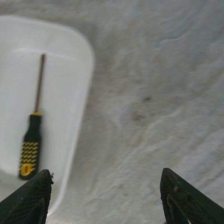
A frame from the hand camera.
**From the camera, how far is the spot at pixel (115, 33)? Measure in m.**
0.303m from the camera.

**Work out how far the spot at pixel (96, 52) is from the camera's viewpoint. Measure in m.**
The spot at pixel (96, 52) sits about 0.296m away.

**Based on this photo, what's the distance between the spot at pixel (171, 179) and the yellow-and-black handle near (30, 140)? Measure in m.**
It's about 0.213m.

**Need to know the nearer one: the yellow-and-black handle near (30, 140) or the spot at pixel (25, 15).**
The yellow-and-black handle near (30, 140) is closer to the camera.

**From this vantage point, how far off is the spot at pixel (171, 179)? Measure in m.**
About 0.080m.

